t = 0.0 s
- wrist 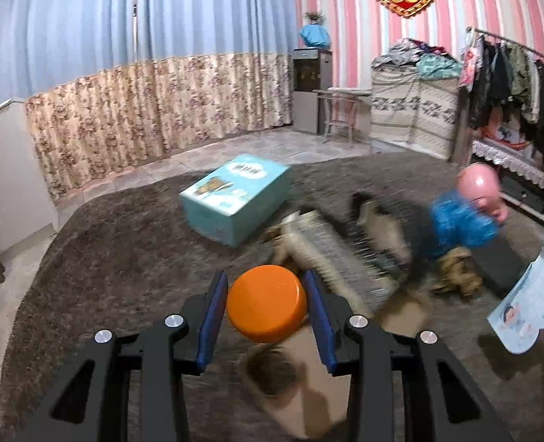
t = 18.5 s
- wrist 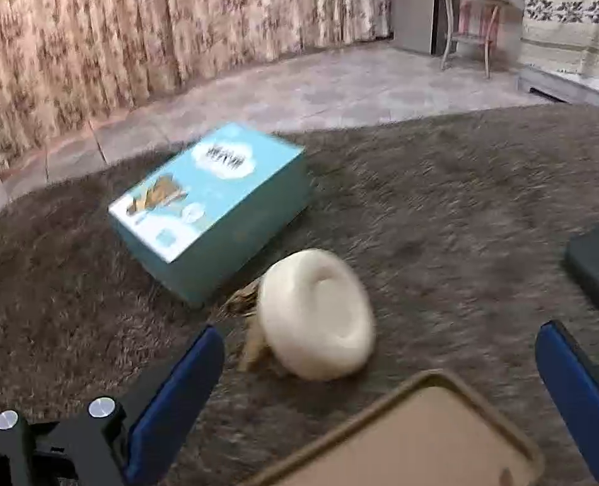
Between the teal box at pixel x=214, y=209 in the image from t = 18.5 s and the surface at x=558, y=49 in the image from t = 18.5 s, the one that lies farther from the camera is the surface at x=558, y=49 in the image from t = 18.5 s.
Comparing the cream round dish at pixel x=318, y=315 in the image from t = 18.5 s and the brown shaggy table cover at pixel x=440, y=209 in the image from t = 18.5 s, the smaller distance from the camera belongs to the cream round dish.
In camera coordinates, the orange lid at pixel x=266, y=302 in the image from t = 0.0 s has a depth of 0.11 m.
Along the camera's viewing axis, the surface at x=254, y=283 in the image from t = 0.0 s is 0.11 m out.
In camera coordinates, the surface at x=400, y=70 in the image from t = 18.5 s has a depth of 2.07 m.
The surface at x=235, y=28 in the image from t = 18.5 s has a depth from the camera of 2.06 m.
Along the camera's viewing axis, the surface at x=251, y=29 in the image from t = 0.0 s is 1.97 m out.
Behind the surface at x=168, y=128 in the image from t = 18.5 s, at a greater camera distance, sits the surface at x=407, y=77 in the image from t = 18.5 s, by 0.26 m.
